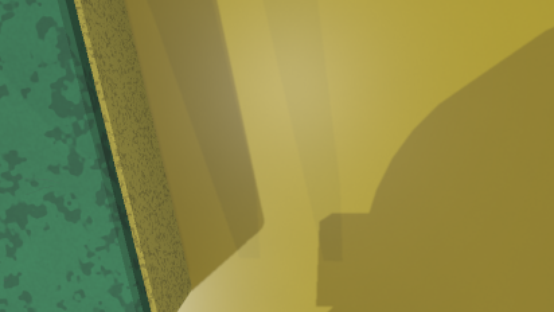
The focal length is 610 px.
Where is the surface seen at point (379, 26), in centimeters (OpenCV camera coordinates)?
(2.4, -3.1, 14.4)

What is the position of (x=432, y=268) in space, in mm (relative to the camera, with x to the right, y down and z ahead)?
(39, 28, 150)

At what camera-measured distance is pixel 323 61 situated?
14.6 cm

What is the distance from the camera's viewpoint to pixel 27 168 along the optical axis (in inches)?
4.63

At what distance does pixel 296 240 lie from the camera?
15.3 centimetres

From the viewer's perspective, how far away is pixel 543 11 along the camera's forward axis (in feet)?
0.460

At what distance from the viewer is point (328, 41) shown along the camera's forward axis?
146 mm

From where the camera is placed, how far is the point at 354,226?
15.1 cm

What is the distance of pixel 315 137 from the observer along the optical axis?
14.9 centimetres

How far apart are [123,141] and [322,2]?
5.6cm

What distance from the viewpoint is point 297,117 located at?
0.149 metres

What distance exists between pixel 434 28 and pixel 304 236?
0.195 ft

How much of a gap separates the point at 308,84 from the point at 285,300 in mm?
55

